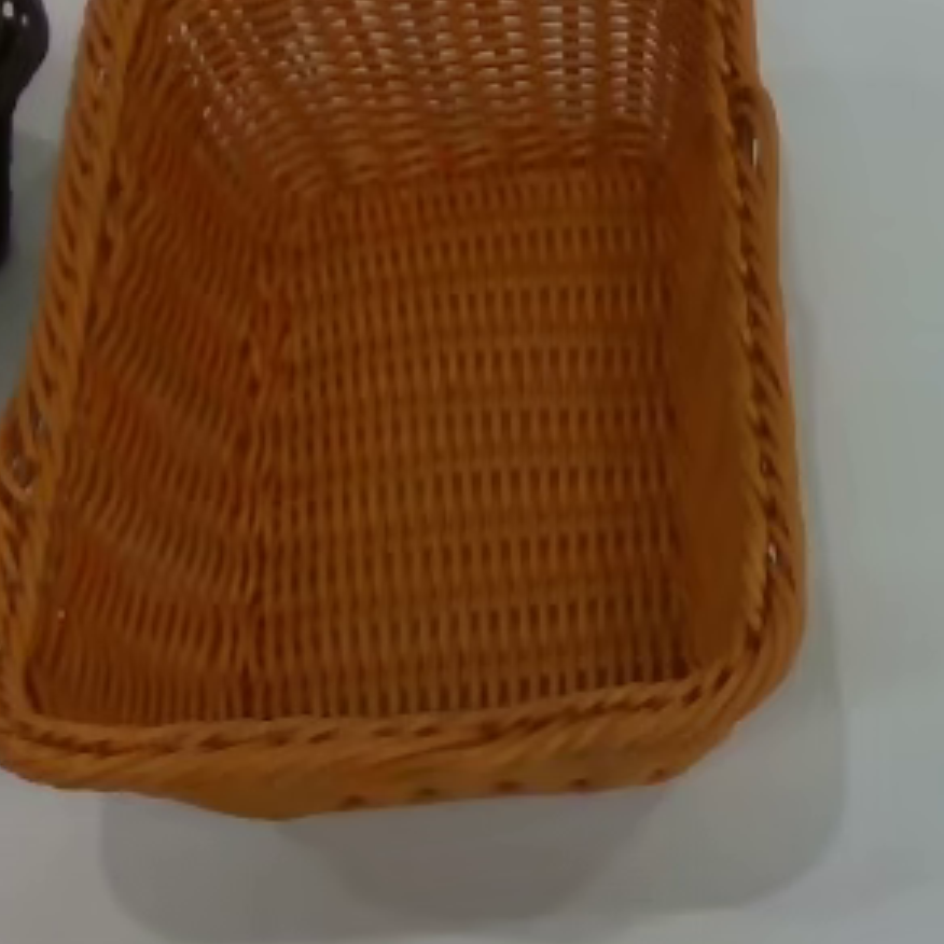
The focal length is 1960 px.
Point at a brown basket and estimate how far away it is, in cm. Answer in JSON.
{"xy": [389, 486], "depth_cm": 57.7}
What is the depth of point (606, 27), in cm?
61.8
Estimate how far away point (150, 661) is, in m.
0.513
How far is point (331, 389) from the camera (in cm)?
59.9
